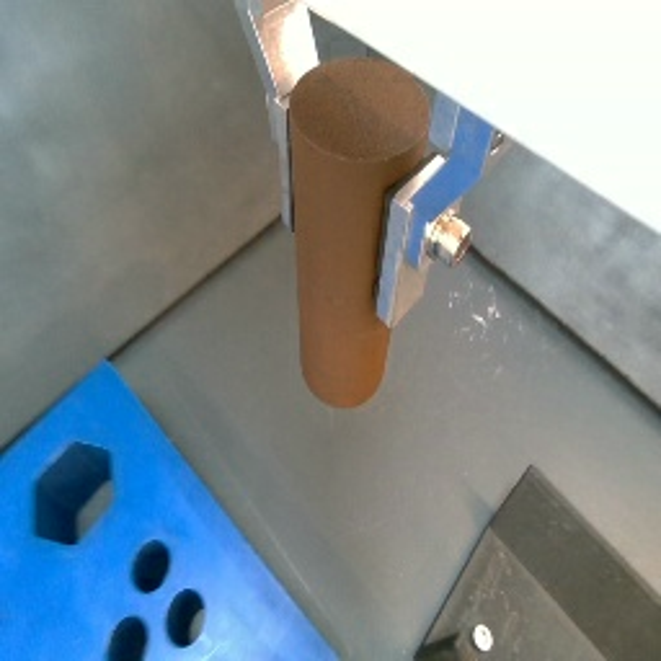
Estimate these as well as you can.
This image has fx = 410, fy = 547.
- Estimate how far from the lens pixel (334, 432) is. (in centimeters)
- 28.6 cm or so.
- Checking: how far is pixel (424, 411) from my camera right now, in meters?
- The depth is 0.296 m.
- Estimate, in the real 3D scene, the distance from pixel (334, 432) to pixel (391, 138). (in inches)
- Best guess: 7.7 in.
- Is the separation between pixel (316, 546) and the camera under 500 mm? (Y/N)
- Y
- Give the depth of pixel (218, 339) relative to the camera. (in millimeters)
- 315 mm from the camera.
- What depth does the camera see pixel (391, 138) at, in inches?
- About 4.5 in.
